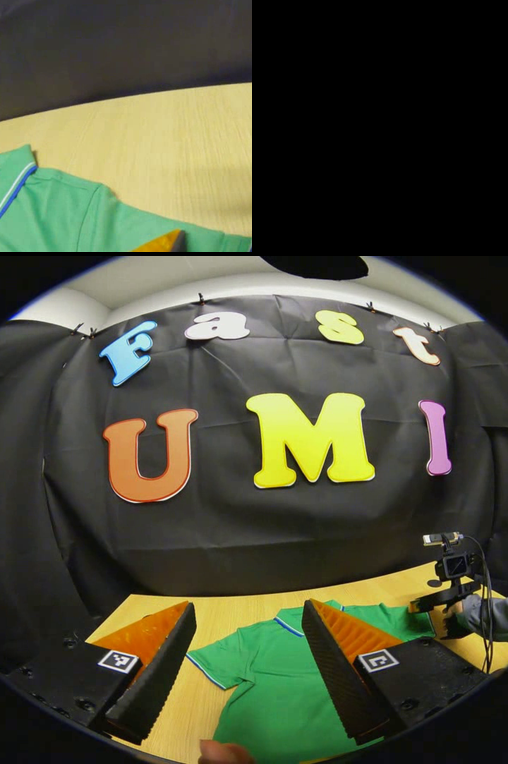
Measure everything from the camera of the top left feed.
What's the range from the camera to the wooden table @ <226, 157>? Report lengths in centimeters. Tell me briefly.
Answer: The wooden table @ <226, 157> has a depth from the camera of 19.5 cm.
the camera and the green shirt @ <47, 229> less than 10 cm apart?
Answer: Nope.
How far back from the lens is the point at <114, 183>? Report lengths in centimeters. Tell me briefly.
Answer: The estimated depth of the point at <114, 183> from the camera is 21.2 cm.
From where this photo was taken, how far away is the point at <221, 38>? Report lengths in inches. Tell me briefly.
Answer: Seen from the camera, the point at <221, 38> lies at a depth of 10.6 in.
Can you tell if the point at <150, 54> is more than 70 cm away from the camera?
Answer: Nope.
